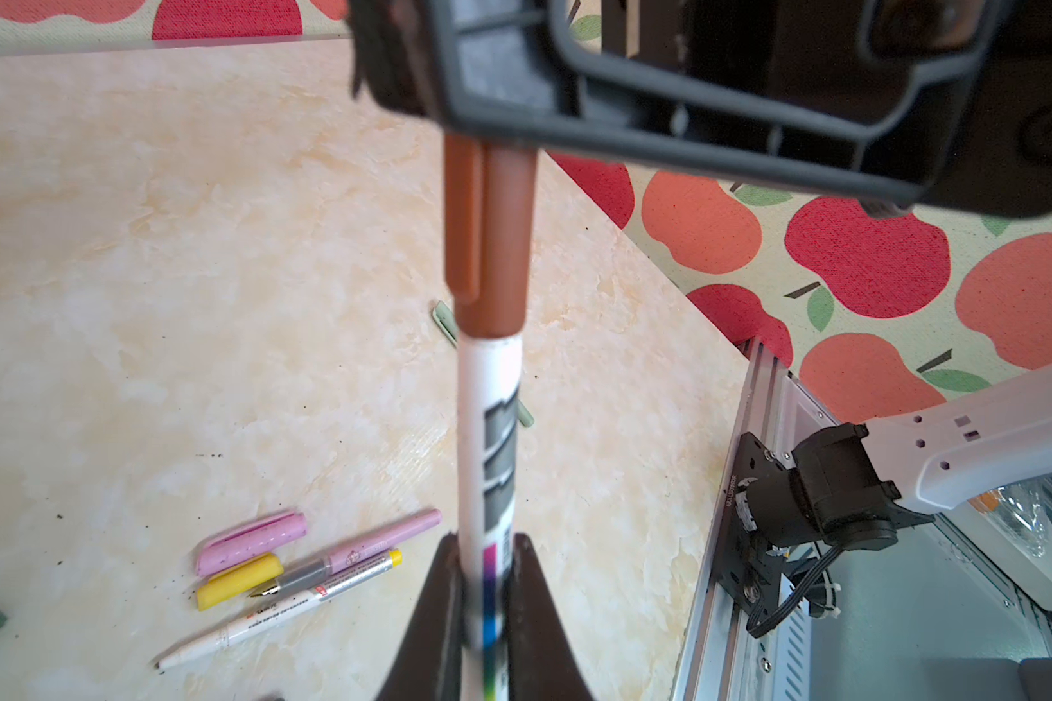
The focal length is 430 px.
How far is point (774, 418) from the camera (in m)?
0.597
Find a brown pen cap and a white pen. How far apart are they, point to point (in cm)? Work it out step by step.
Brown pen cap: at (481, 303), depth ≈ 6.0 cm
White pen: at (284, 608), depth ≈ 24.4 cm
Gap in the image plane ≈ 19.6 cm
Depth gap = 24.4 - 6.0 = 18.4 cm
Distance = sqrt(gap in the image plane^2 + depth gap^2) = sqrt(19.6^2 + 18.4^2) = 26.9 cm
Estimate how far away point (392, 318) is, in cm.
39.1
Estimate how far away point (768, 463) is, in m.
0.519
